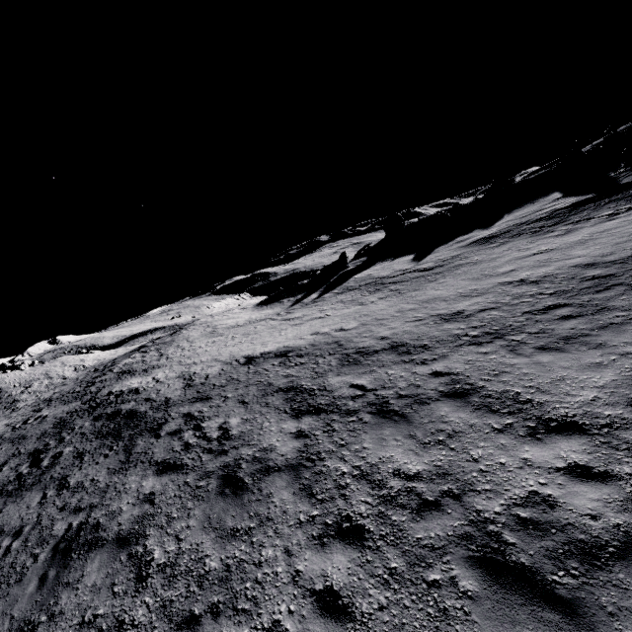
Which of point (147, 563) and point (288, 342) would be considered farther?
point (288, 342)

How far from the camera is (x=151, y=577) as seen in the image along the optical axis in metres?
5.90

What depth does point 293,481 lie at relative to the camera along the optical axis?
6848 millimetres

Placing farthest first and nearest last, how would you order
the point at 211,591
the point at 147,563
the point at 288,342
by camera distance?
the point at 288,342
the point at 147,563
the point at 211,591

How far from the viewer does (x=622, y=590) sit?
11.1 feet

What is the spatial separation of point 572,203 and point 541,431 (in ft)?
85.2

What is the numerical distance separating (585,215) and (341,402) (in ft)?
70.1

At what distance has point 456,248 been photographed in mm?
27578

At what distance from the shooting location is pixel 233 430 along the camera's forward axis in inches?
387

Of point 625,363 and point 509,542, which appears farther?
point 625,363

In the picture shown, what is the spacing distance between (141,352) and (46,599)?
2321cm

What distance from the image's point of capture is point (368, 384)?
9.54 m

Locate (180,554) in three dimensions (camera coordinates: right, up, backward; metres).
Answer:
(-2.64, -4.64, -6.15)

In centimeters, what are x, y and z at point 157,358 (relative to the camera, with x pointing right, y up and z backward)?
(-1150, -312, -2292)

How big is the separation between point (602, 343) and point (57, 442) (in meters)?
19.3

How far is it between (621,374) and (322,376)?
25.5ft

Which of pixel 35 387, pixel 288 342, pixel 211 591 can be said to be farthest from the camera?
pixel 35 387

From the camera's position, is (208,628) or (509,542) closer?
(509,542)

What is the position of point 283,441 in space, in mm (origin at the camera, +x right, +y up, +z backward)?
(-844, -3312, -8312)

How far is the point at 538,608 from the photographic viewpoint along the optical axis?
3.51m

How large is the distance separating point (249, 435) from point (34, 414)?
19.6 metres

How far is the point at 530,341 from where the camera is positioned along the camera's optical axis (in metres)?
8.59

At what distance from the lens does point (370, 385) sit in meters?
9.44
